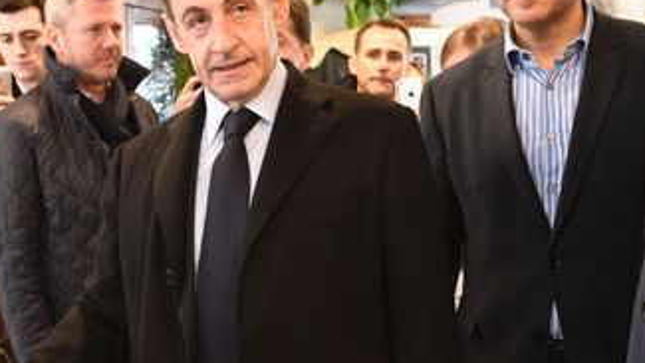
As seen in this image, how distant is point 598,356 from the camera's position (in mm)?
2139

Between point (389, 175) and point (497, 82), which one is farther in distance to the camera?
point (497, 82)

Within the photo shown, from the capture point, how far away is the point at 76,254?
2.87m

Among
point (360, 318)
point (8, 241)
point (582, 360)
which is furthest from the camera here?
point (8, 241)

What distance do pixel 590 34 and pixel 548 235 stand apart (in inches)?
16.1

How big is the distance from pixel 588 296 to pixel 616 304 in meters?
0.06

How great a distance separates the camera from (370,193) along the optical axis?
174 cm

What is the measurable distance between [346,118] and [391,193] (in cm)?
14

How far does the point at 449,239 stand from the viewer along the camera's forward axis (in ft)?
7.60

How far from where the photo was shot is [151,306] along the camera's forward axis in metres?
1.78

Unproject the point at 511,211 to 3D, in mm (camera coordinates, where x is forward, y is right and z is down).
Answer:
(2238, 360, 56)

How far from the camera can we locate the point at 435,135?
241 centimetres

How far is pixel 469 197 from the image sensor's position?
230 centimetres

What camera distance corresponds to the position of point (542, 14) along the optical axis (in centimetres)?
227

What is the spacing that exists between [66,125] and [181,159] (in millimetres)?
1157

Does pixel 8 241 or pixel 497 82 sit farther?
pixel 8 241

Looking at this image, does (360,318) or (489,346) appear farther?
(489,346)

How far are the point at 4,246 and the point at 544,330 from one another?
54.4 inches

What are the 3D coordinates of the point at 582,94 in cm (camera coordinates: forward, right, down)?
(220, 49, -17)

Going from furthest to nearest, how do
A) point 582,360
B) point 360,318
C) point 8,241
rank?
point 8,241 > point 582,360 > point 360,318

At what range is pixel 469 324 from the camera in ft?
7.36

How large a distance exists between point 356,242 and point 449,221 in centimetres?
62

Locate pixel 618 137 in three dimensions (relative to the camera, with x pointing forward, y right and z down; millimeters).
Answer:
(2167, 546, -82)
